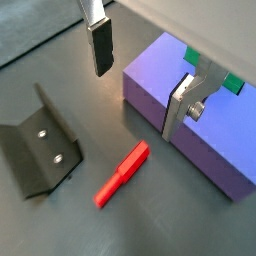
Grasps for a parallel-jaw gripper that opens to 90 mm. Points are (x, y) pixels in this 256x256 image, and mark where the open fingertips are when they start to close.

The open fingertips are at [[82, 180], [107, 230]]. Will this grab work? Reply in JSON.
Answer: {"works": false, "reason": "off_balance"}

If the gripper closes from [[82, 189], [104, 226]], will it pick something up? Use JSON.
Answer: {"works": false, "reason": "slips"}

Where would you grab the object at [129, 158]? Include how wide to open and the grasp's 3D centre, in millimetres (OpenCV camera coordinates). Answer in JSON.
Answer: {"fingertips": [[114, 163], [132, 188]], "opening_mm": 42, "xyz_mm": [-3, 55, 241]}

